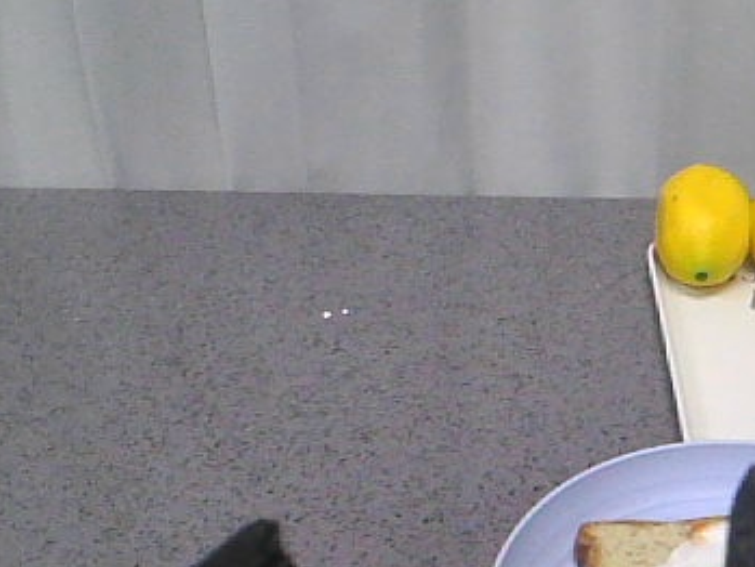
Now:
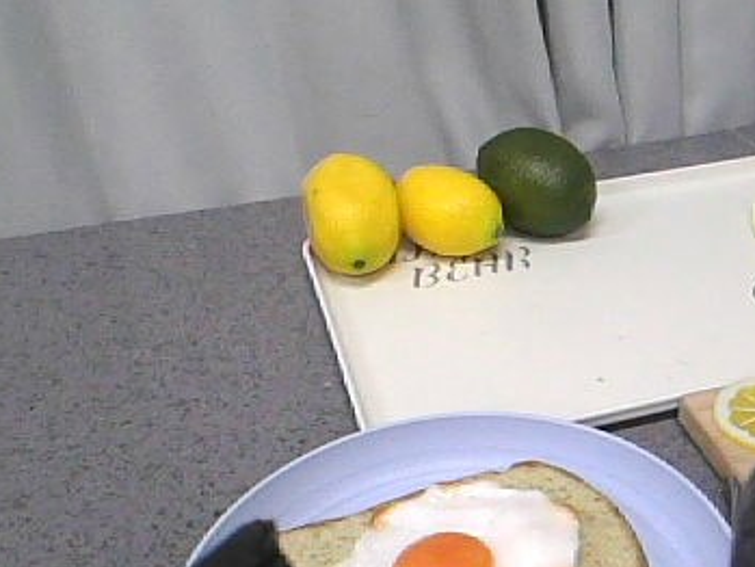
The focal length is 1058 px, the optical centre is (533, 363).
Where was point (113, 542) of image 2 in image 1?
[442, 492]
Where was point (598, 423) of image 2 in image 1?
out of view
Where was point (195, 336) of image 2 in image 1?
[536, 316]
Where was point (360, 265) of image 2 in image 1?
[702, 277]
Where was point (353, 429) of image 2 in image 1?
[676, 438]
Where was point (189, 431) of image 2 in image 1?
[520, 405]
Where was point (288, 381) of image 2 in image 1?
[617, 377]
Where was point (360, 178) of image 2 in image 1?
[720, 191]
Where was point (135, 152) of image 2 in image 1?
[509, 134]
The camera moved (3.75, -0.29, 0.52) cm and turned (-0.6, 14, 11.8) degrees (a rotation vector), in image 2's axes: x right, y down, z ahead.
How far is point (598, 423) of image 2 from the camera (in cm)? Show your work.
Match in image 1: out of view, so can't triangulate
Depth by eye ≈ 54.2 cm
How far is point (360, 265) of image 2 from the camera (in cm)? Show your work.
Match in image 1: (702, 277)
Lens distortion: small
With the camera's turn undone = (702, 277) rotated by (0.6, -14, -11.8) degrees = (422, 260)
Disparity in x = 422 − 360 = 62 px
Pixels from centre = 422 − 533 = -111 px
Depth = (focal length × move right − pixels from centre × move ahead) ÷ disparity = (1058 × 3.75 − (-111) × 0.52) ÷ 62 = (3967.5 − (-57.72)) ÷ 62 = 4025.22 ÷ 62 = 64.9 cm
